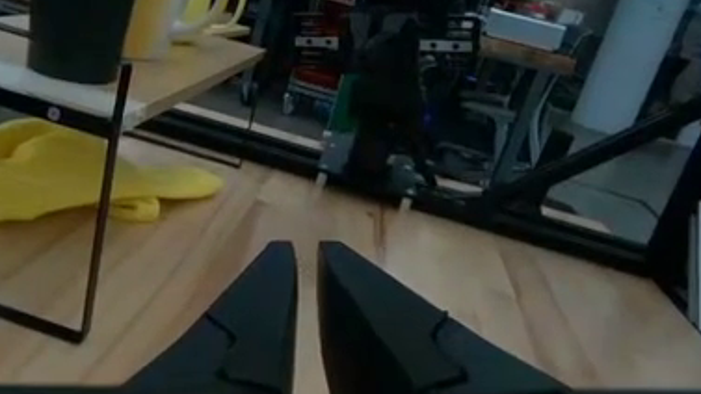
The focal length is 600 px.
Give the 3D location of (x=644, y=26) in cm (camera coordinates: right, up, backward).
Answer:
(230.1, 135.8, -509.2)

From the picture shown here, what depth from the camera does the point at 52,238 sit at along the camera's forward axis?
45.4cm

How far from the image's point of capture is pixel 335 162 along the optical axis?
772 mm

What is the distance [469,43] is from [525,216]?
0.296 m

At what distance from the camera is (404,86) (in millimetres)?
712

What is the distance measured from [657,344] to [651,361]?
0.044 m

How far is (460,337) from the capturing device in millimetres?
73

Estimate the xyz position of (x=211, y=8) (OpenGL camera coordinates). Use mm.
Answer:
(-131, 177, -547)

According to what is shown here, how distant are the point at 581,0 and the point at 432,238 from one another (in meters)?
4.925

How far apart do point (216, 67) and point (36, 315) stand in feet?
0.812

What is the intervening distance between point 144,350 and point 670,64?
5.673m

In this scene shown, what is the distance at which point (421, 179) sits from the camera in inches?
31.55

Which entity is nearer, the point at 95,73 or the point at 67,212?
the point at 95,73

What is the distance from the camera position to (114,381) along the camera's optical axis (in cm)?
33.8

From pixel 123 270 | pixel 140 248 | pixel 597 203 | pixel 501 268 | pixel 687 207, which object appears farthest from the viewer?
pixel 597 203

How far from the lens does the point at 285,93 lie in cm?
459.9

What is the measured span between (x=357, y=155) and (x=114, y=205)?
33.0cm

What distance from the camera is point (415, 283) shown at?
0.584 m

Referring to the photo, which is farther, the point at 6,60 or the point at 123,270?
the point at 123,270

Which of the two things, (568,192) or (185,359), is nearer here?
(185,359)

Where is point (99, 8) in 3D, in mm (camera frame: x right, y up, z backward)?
(-154, 116, -347)

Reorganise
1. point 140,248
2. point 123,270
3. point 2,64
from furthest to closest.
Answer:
point 140,248
point 123,270
point 2,64

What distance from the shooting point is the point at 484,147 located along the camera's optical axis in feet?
9.273
